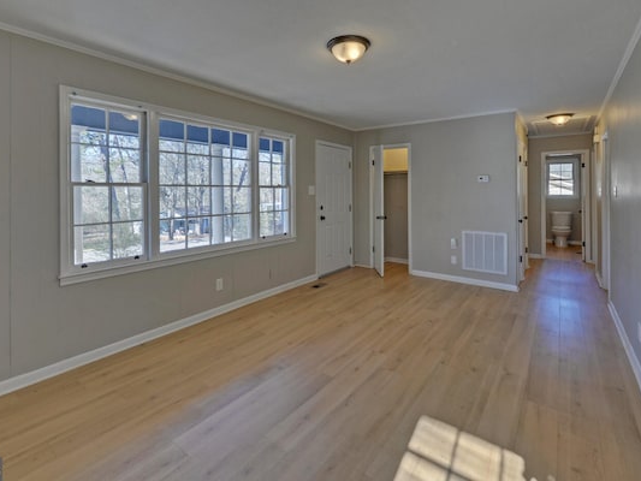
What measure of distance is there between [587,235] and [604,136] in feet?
9.40

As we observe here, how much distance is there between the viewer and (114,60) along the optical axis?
2987 mm

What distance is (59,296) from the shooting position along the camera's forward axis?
2.70 metres

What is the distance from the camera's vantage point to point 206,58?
3064 millimetres

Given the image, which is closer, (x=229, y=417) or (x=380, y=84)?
(x=229, y=417)

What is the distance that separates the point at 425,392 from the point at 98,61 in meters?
3.56

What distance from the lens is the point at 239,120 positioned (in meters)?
4.18

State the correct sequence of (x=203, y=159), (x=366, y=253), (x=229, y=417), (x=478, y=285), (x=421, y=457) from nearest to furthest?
(x=421, y=457) < (x=229, y=417) < (x=203, y=159) < (x=478, y=285) < (x=366, y=253)

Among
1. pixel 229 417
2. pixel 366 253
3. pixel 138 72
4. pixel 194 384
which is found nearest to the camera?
pixel 229 417

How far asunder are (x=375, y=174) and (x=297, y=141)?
58.0 inches

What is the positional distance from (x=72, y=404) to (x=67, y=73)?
94.0 inches

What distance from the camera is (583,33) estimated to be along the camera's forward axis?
8.71 feet

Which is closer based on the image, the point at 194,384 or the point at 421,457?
the point at 421,457

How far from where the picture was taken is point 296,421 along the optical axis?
212cm

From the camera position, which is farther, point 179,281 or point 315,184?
point 315,184

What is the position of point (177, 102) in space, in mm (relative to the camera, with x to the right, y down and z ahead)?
(-1405, -1351, 3503)

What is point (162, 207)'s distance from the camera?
3.44m

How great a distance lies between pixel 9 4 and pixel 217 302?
2909 millimetres

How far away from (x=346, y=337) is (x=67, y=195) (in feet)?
8.55

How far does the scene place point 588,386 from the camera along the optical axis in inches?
98.2

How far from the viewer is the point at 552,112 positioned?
5145 millimetres

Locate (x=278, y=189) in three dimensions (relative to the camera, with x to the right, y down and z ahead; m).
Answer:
(-0.57, -0.70, 4.87)

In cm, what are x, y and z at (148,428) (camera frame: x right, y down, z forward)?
(-99, 108, 206)
